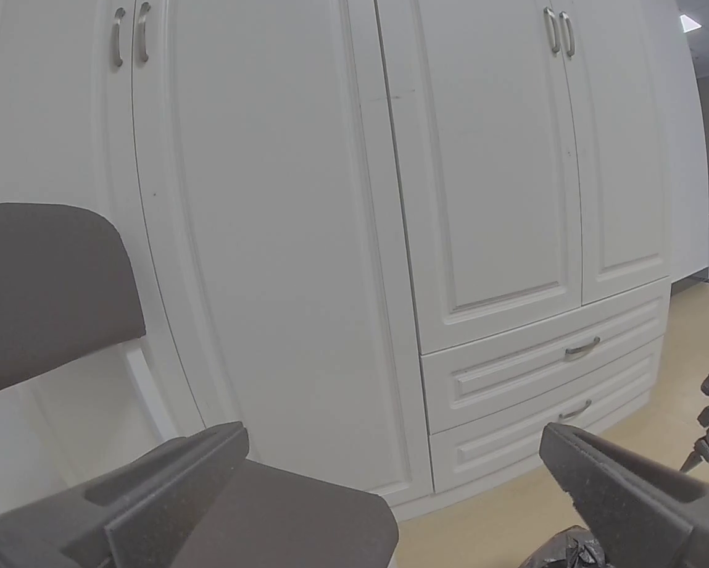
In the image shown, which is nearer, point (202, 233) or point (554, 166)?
point (202, 233)

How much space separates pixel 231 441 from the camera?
91mm

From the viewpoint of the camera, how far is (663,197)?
0.598 meters

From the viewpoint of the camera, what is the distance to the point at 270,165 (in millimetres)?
456

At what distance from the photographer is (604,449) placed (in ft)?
0.199

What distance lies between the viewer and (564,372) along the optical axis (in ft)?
2.076

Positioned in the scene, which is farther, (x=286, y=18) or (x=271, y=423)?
(x=271, y=423)

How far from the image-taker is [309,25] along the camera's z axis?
0.416 m

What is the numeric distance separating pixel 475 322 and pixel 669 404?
88.2 centimetres

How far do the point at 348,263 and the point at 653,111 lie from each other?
876 mm

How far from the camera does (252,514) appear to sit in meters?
0.283

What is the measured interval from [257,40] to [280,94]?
0.330ft

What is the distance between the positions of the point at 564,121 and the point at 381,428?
711mm

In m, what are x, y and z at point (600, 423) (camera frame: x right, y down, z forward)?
(0.689, 0.410, 0.711)

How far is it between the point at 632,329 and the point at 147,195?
3.609ft

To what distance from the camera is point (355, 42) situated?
17.02 inches

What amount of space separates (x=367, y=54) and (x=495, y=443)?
817 millimetres

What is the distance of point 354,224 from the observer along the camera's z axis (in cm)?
49.4

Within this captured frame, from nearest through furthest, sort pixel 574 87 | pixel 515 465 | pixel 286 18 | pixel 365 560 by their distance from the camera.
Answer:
pixel 365 560
pixel 286 18
pixel 574 87
pixel 515 465

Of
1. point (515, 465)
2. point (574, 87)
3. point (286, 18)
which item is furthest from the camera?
point (515, 465)

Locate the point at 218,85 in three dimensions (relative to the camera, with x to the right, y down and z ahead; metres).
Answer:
(-0.211, -0.294, 0.418)

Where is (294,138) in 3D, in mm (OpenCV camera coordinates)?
(-93, -216, 453)

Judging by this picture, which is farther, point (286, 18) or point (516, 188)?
point (516, 188)
